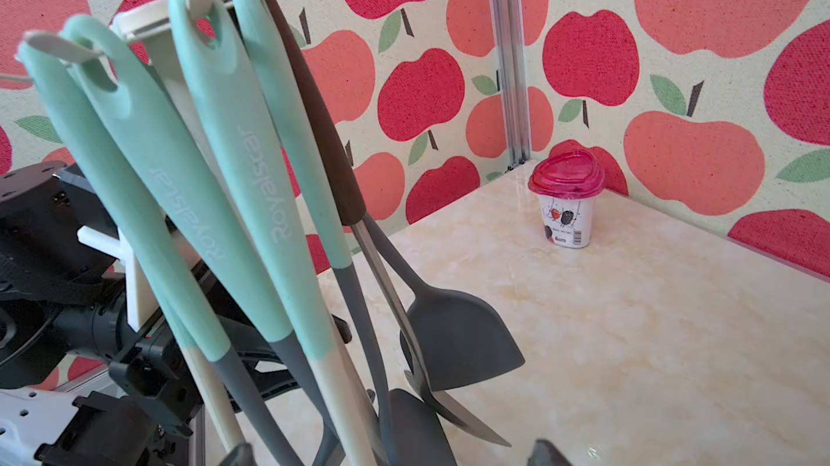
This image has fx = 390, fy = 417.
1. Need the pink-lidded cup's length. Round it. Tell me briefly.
13 cm end to end.
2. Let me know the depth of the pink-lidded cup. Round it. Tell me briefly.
I'd say 51 cm.
